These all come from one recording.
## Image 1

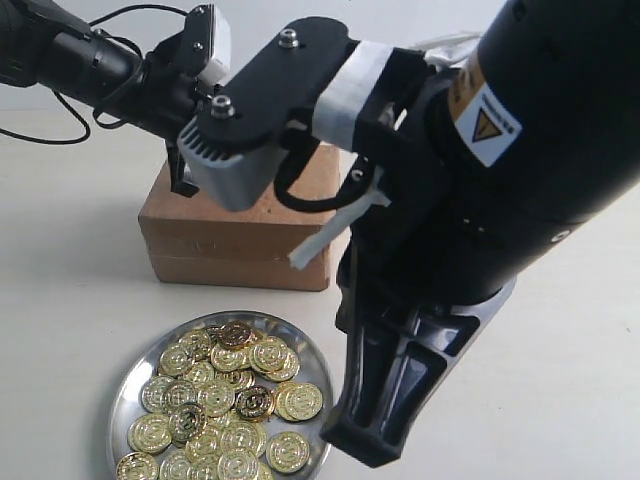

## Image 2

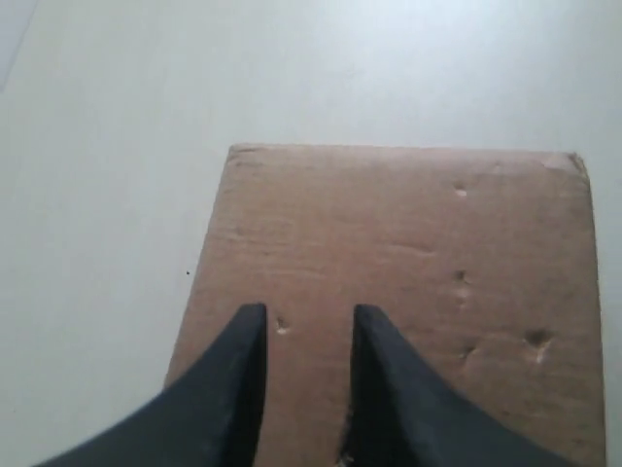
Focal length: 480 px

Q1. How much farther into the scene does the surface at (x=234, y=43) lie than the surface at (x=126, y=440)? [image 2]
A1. 307 mm

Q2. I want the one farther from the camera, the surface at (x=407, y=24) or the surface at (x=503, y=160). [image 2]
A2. The surface at (x=407, y=24)

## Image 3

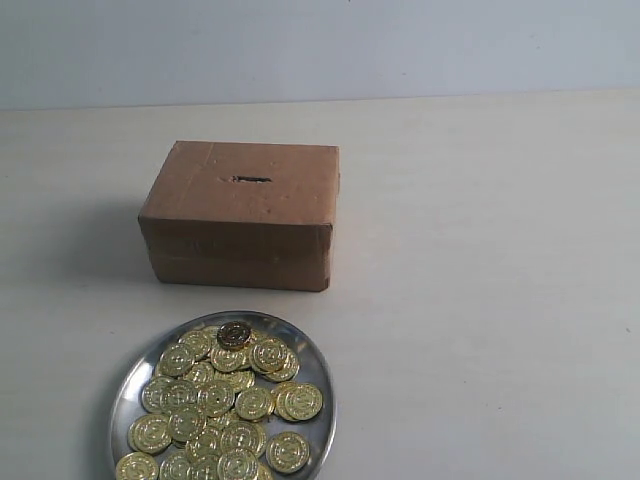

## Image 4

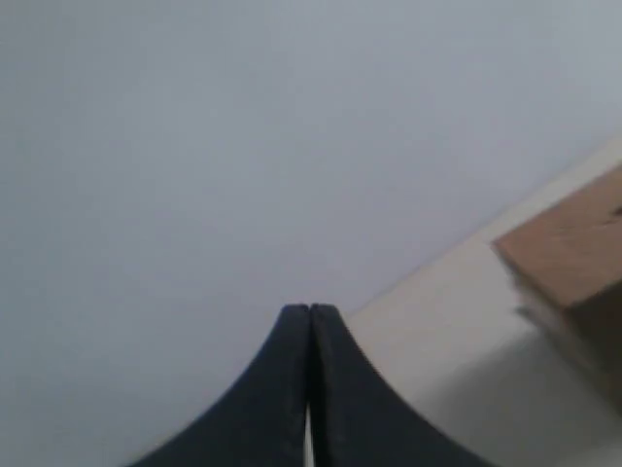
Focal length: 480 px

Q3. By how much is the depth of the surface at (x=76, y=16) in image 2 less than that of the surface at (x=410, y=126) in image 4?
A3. 211 mm

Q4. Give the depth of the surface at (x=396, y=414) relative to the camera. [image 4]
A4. 72 mm

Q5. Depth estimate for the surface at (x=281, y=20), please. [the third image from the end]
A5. 368 mm

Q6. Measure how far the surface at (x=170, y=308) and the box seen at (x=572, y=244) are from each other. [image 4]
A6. 516 mm

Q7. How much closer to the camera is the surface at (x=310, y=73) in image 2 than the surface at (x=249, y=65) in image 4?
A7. 265 mm

